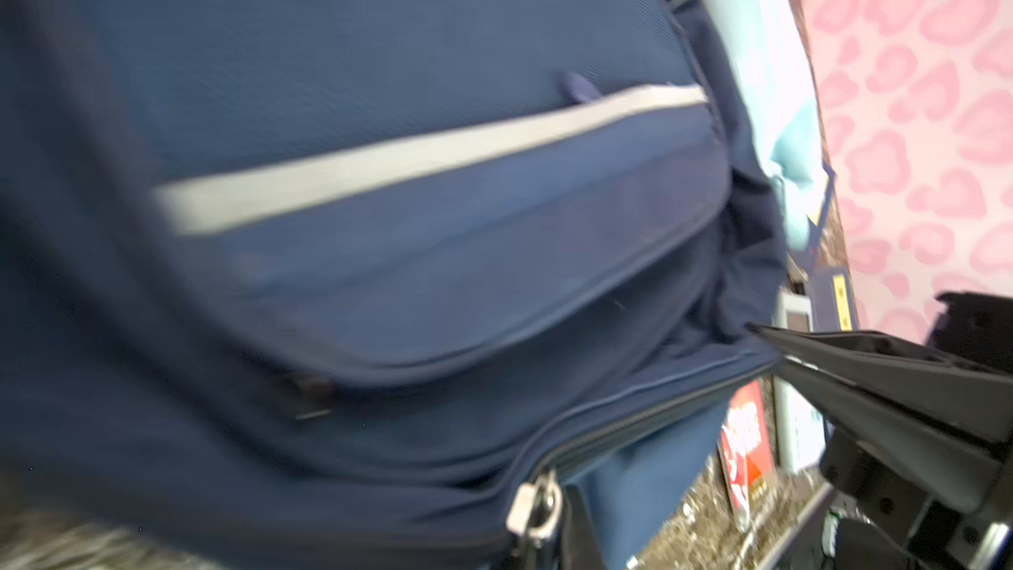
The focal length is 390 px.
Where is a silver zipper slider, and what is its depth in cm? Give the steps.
Pixel: (537, 504)
Edge pixels: (514, 497), (561, 515)
Apparent size = √((561 - 514)² + (515 - 497)²) = 50 px
Physical size ≈ 1.0 cm
Depth = focal length × physical size / apparent size = 390 × 1.0 / 50 = 7.8 cm
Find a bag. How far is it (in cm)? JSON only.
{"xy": [393, 237], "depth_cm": 8.7}
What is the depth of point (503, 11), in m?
0.118
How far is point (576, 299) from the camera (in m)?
0.111
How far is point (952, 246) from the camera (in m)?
0.553
